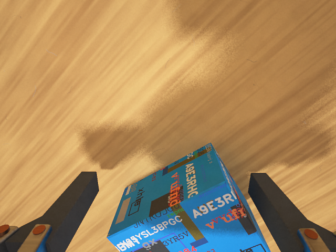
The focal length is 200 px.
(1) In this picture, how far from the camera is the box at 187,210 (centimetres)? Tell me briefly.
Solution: Roughly 10.3 centimeters.
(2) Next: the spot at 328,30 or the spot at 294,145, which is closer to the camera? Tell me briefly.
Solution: The spot at 328,30 is closest.
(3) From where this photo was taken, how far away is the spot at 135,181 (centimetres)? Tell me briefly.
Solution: Estimated at 15.2 centimeters.
